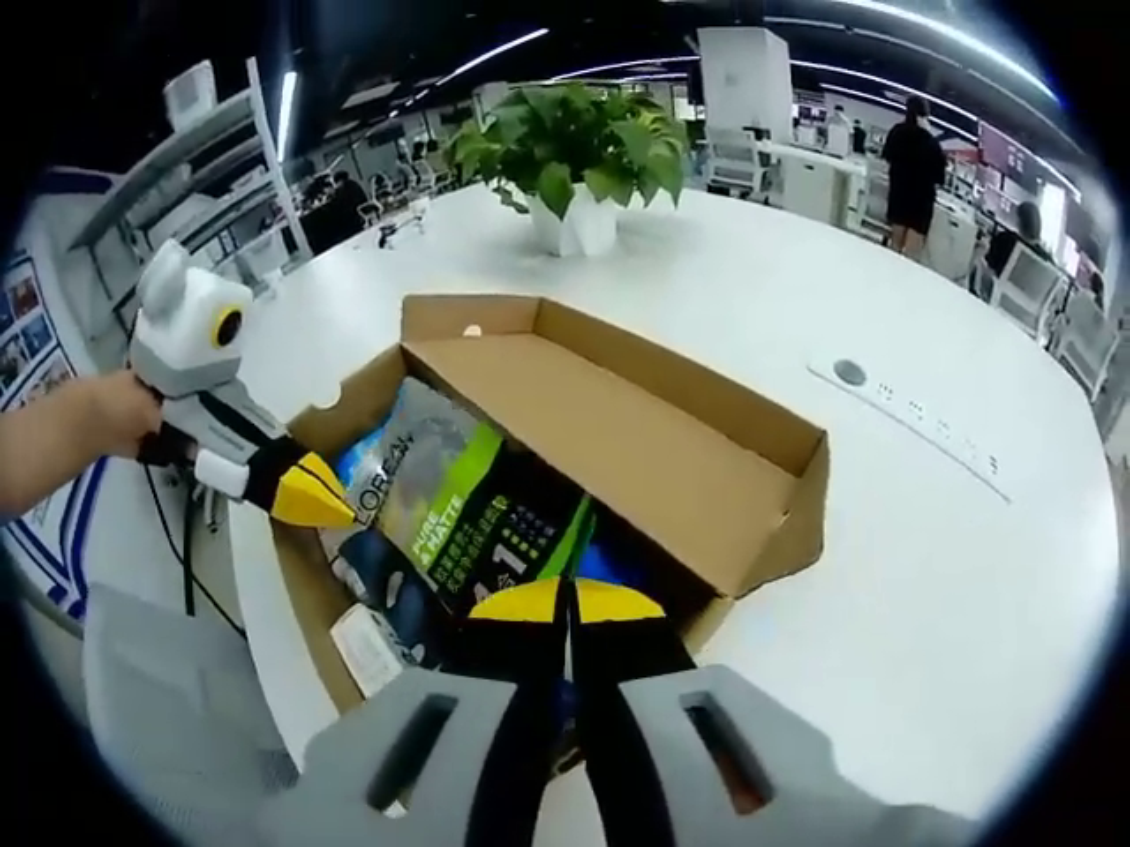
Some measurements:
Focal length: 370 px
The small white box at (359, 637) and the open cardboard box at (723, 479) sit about 21.8cm from each other.
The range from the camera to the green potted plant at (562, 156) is 41.5cm.
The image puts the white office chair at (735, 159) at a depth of 226.0cm.
